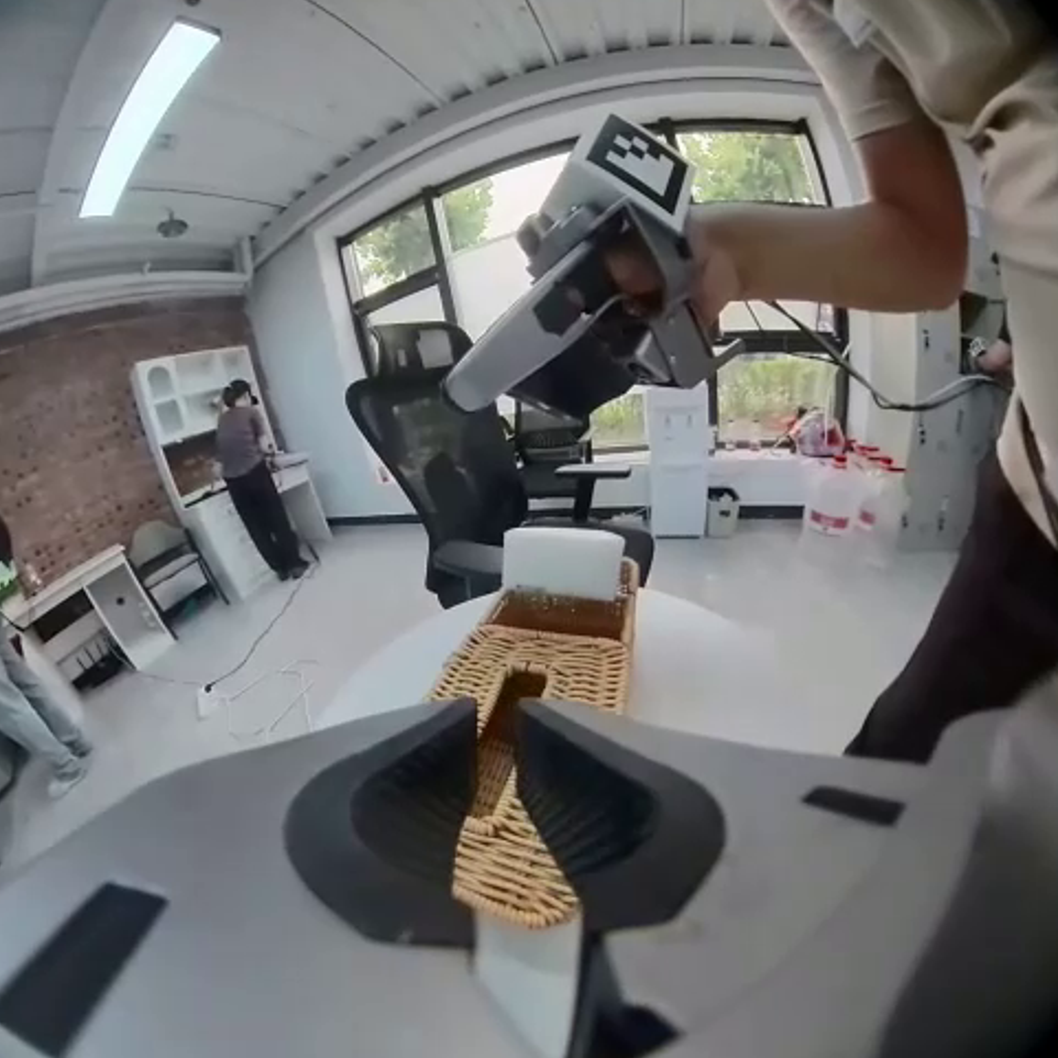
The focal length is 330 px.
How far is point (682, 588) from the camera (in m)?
1.459
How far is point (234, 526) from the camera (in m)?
2.084
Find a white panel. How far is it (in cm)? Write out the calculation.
Pixel: (566, 559)
Endpoints: (501, 555), (622, 566)
Size in pixels = sqrt((622 - 501)^2 + (566 - 555)^2) = 121 px
True size ≈ 10.8 cm
Depth = focal length * true size / size in pixels = 330 * 10.8 / 121 = 29.5 cm
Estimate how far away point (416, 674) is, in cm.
36.3
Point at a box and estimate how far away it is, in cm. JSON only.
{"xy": [537, 674], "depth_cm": 22.3}
